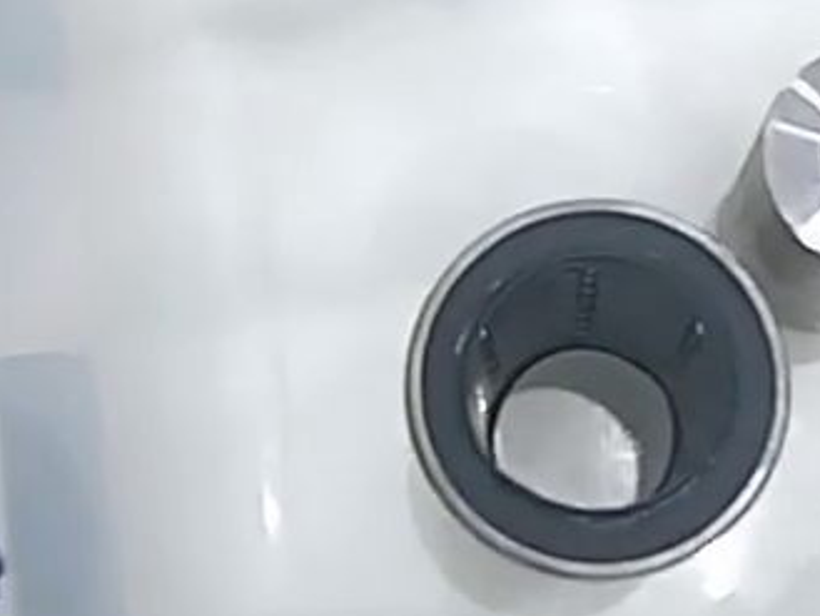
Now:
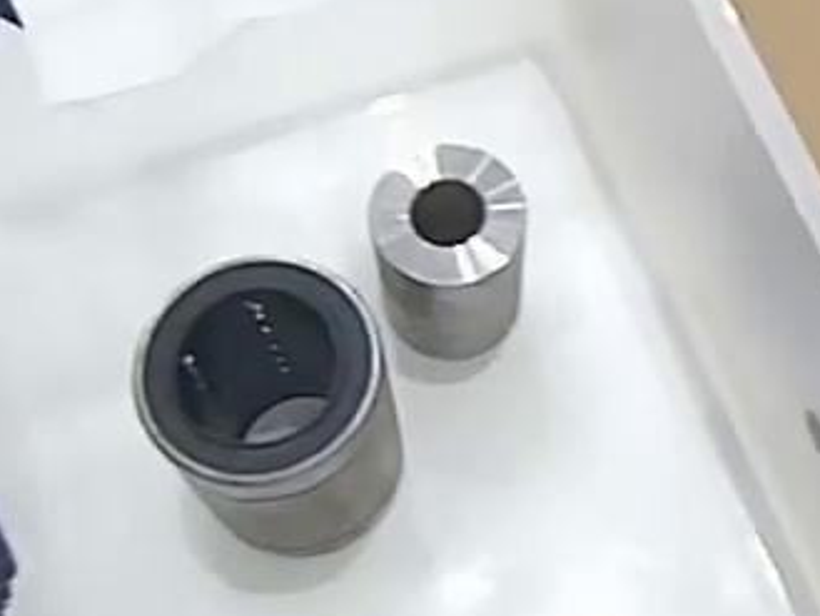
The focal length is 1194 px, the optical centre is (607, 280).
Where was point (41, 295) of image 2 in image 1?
[260, 141]
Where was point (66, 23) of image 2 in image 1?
out of view
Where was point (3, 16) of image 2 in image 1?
out of view
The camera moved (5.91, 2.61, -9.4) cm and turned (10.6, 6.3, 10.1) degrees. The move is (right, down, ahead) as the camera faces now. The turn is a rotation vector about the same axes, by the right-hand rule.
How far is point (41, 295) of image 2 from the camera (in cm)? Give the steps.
In image 1: (260, 141)
Lens distortion: small
Corrected for the turn = (260, 141) rotated by (-10.6, -6.3, -10.1) degrees = (112, 438)
Parallax in y = 438 - 295 = 143 px
Pixels from centre = 438 - 280 = 158 px
Depth = (focal length * move down - pixels from centre * move ahead) / parallax = (1194 * 2.61 - 158 * (-9.4)) / 143 = (3116.34 - (-1485.2)) / 143 = 4601.54 / 143 = 32.2 cm
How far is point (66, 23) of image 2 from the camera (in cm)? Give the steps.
In image 1: out of view, so can't triangulate
Estimated depth ≈ 28.4 cm
